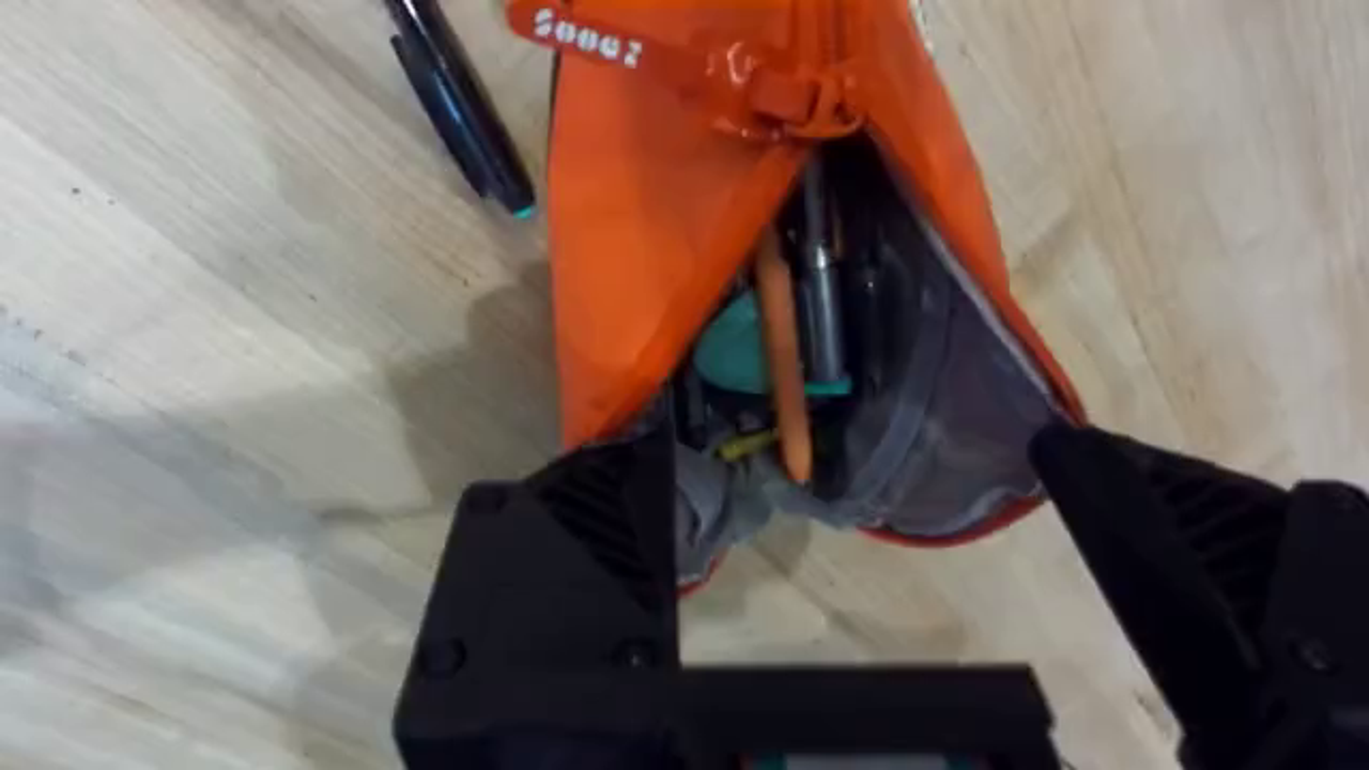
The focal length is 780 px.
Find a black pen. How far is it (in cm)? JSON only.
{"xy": [454, 103], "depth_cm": 21.1}
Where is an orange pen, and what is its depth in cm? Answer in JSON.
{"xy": [786, 353], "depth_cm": 24.0}
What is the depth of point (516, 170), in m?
0.226
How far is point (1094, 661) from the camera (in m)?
0.442
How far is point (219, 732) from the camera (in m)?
0.307
